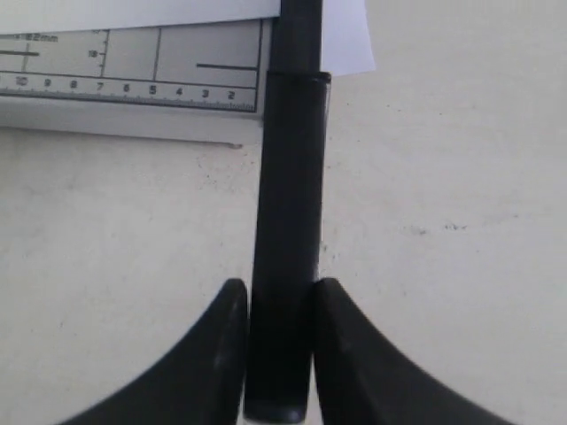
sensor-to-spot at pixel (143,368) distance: 19 centimeters
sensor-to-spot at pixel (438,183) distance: 20 centimeters
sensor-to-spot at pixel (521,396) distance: 19 centimeters
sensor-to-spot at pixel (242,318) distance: 10 centimeters
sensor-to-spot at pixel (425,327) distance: 19 centimeters
